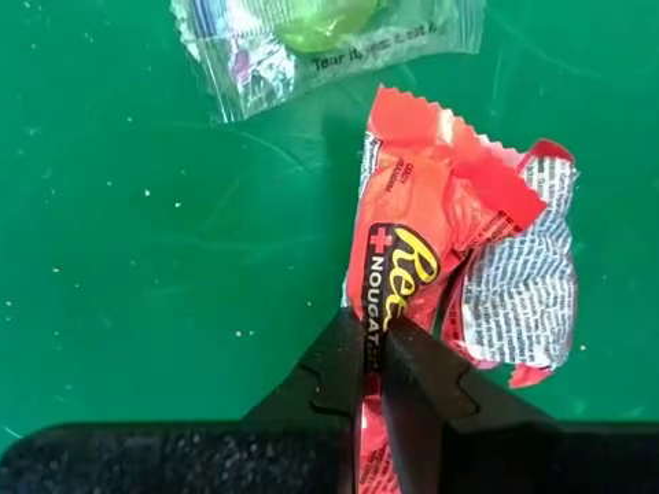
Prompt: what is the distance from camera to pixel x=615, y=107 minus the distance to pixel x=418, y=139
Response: ~3.4 cm

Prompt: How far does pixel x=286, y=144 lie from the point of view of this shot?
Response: ~11.1 cm

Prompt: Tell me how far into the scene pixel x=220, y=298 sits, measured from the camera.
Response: ~11.6 cm

